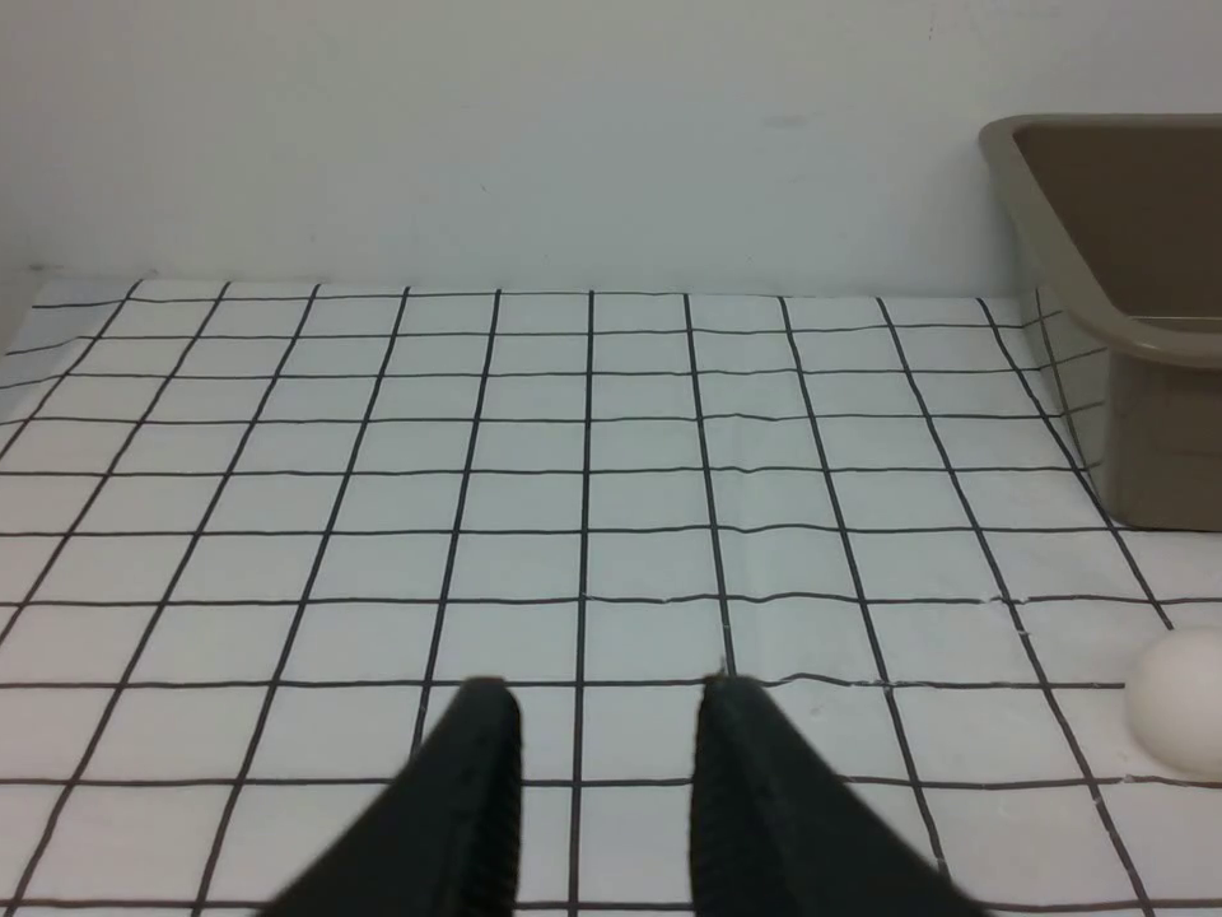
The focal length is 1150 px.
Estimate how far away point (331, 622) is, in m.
0.366
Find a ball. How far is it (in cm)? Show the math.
Position in the image: (1206, 701)
Edge pixels: (1206, 628), (1206, 780)
Apparent size = 780 - 628 = 152 px
Physical size ≈ 4.2 cm
Depth = focal length × physical size / apparent size = 1150 × 4.2 / 152 = 31.8 cm
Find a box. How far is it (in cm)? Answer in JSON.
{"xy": [1080, 306], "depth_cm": 40.6}
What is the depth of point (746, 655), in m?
0.358
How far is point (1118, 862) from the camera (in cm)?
29.4
